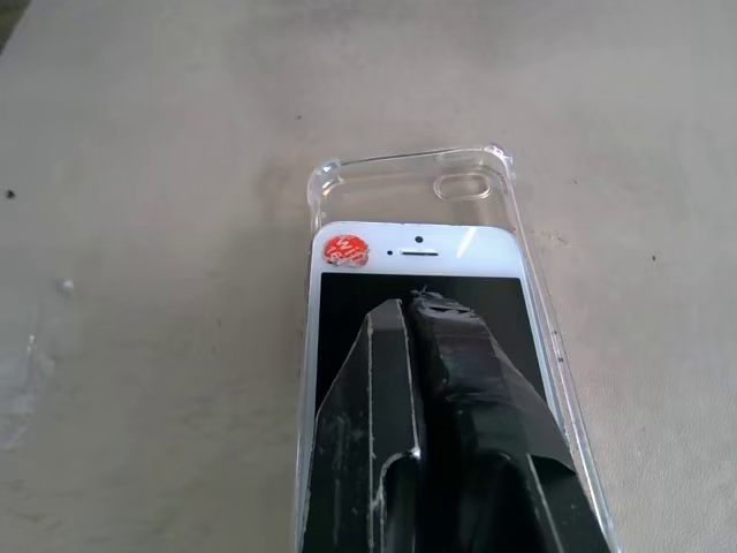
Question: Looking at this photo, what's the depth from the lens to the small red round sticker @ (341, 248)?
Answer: about 12 cm

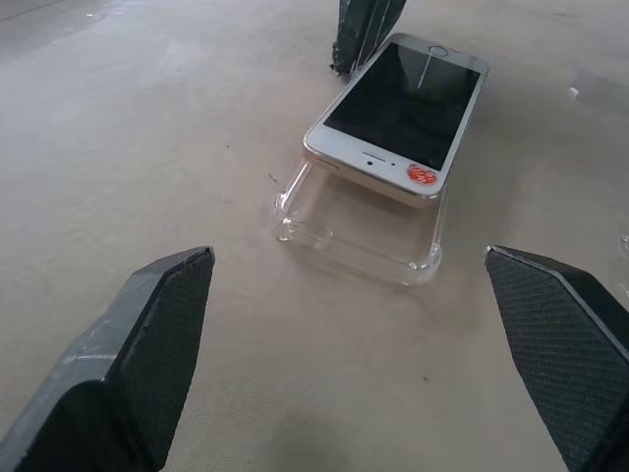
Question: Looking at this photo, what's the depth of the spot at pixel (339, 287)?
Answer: about 13 cm

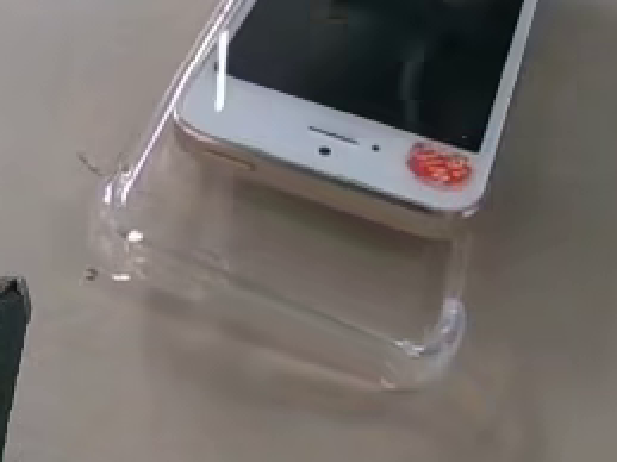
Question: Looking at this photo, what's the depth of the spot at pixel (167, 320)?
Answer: about 16 cm

